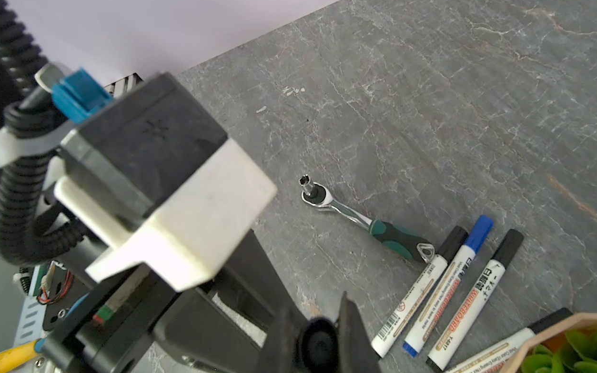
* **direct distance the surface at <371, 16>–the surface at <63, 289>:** 0.57 metres
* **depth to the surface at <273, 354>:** 0.08 metres
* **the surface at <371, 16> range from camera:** 0.49 metres
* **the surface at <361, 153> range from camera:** 0.40 metres
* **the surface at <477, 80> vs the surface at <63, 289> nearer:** the surface at <477, 80>
